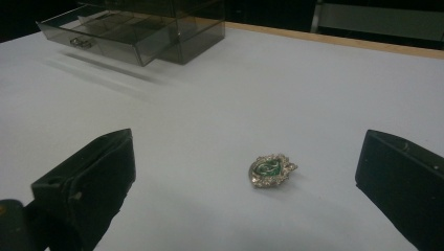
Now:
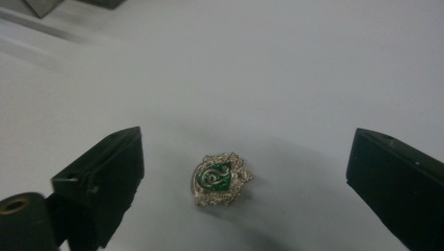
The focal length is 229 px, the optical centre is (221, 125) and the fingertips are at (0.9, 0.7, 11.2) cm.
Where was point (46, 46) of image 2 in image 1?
[138, 86]
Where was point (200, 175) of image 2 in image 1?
[256, 167]
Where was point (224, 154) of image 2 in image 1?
[273, 154]
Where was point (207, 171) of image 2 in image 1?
[262, 164]
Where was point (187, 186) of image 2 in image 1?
[246, 176]
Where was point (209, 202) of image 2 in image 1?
[265, 183]
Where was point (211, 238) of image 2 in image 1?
[265, 210]
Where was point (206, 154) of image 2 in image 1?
[259, 156]
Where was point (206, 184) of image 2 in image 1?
[261, 172]
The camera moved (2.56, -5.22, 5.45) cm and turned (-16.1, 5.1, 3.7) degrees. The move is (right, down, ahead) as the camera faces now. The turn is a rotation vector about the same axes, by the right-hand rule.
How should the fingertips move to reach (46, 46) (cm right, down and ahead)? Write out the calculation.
Same point in image 1: (138, 86)
Lens distortion: small
With the camera's turn undone = (138, 86) rotated by (16.1, -5.1, -3.7) degrees = (100, 18)
Disparity in x = 100 - 46 = 54 px
Pixels from centre = 100 - 221 = -121 px
Depth = (focal length × move right - pixels from centre × move ahead) / disparity = (229 × 2.56 - (-121) × 5.45) / 54 = (586.24 - (-659.45)) / 54 = 1245.69 / 54 = 23.1 cm
Right of the camera ≈ -17.9 cm
Down from the camera ≈ -8.0 cm
Offset = (right, down, depth) - fingertips = (-17.9, -8.0, 23.1) - (0.9, 0.7, 11.2) = (-18.8, -8.7, 11.9) cm
Is that point where the fingertips would close? no
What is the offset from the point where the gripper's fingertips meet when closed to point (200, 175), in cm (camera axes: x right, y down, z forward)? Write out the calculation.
Same point in image 1: (256, 167)
Lens distortion: small
With the camera's turn undone = (256, 167) rotated by (16.1, -5.1, -3.7) degrees = (236, 100)
Disparity in y = 100 - 175 = -75 px
Pixels from centre = 100 - 125 = -25 px
Depth = (focal length × move down - pixels from centre × move ahead) / disparity = (229 × (-5.22) - (-25) × 5.45) / (-75) = (-1195.38 - (-136.25)) / (-75) = -1059.13 / (-75) = 14.1 cm
Right of the camera = (x - centre x) × depth / focal length = (200 - 221) × 14.1 / 229 = -1.3 cm
Down from the camera = (y - centre y) × depth / focal length = (175 - 125) × 14.1 / 229 = 3.1 cm
Offset = (right, down, depth) - fingertips = (-1.3, 3.1, 14.1) - (0.9, 0.7, 11.2) = (-2.2, 2.4, 2.9) cm
Is that point where the fingertips would close? no
